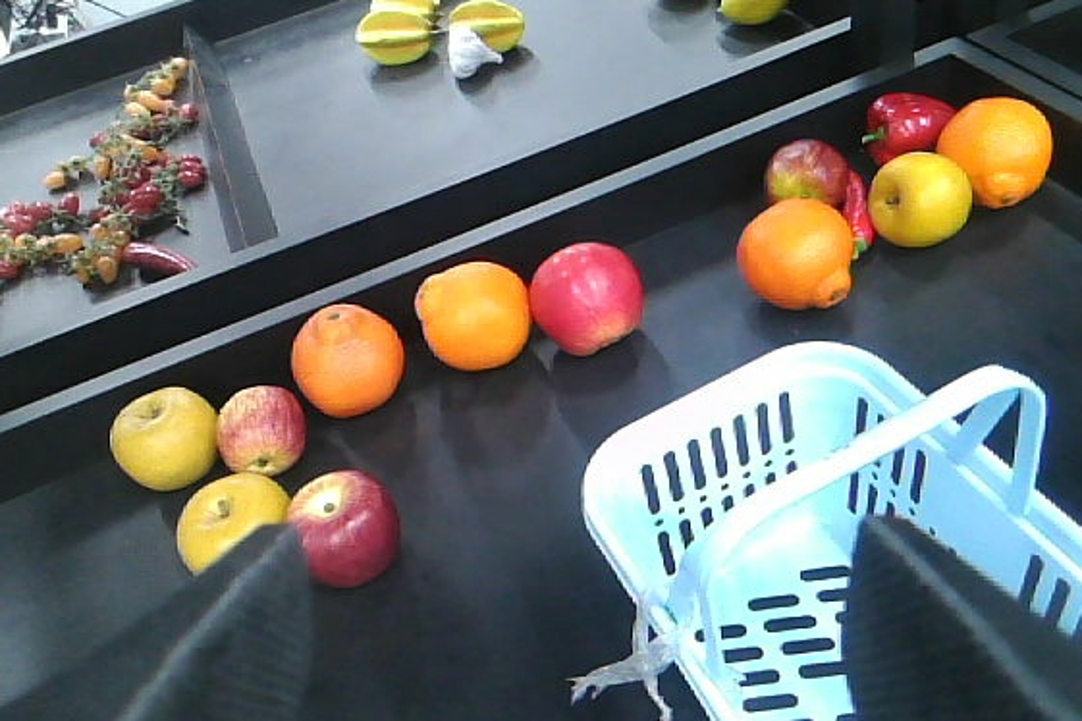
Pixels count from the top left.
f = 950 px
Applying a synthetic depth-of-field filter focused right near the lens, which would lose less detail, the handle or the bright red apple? The handle
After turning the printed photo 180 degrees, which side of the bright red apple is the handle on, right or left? Left
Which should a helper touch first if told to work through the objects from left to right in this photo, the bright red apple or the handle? The bright red apple
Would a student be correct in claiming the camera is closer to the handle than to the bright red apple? Yes
